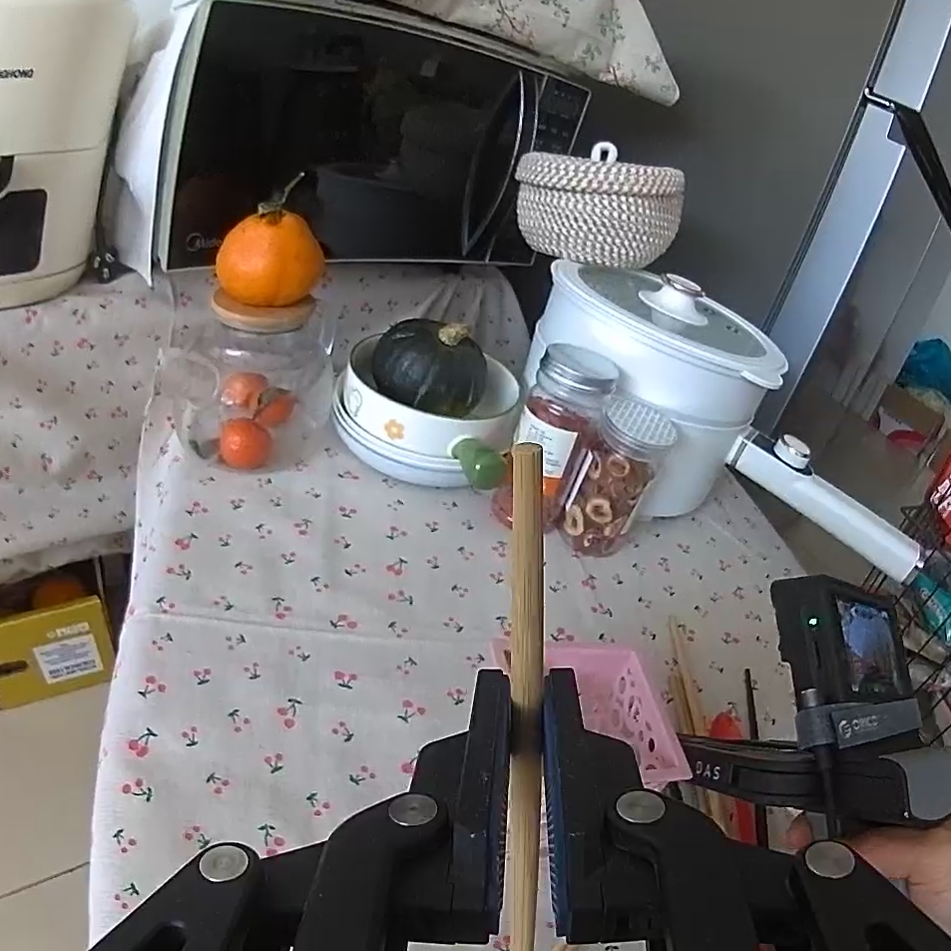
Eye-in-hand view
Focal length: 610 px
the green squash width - 9.6 centimetres
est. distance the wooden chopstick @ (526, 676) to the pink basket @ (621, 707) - 18.7 centimetres
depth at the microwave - 48.0 centimetres
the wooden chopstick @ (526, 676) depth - 12.1 centimetres
